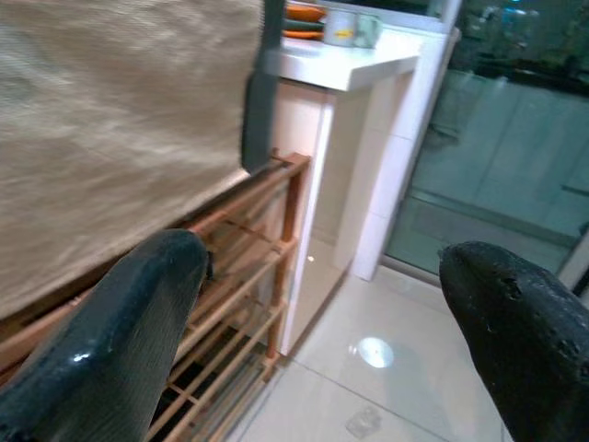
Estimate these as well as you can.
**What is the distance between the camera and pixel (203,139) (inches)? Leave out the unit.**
16.4

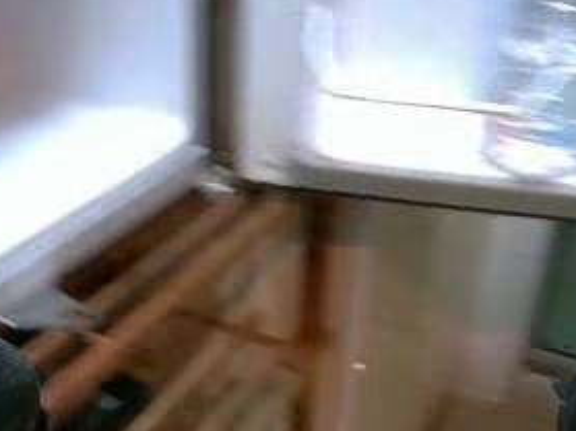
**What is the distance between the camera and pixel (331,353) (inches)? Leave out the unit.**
30.2

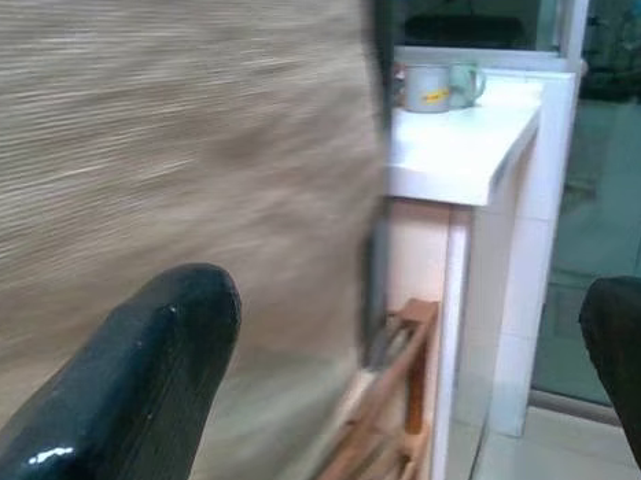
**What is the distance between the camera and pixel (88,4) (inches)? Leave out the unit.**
7.1

